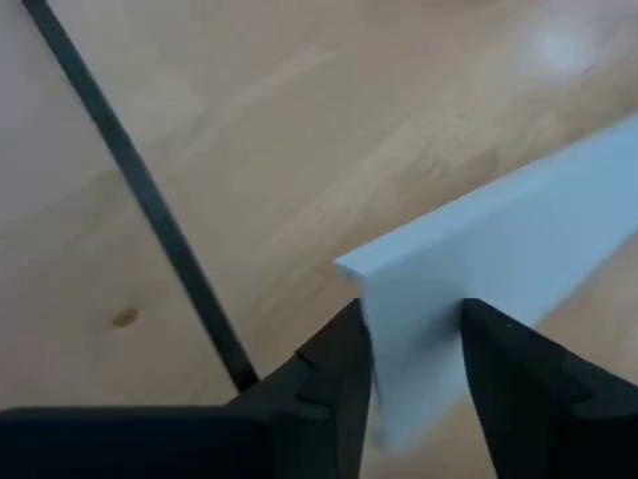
- sideways + vertical offset from gripper axis to the thin dark strip
Report lengths in mm. Reply in plain English.
- I'd say 84 mm to the left and 37 mm up.
- Approach-axis distance from fingertips to the thin dark strip, please. Report lengths in mm. Reply in plain English.
- 28 mm along the approach axis.
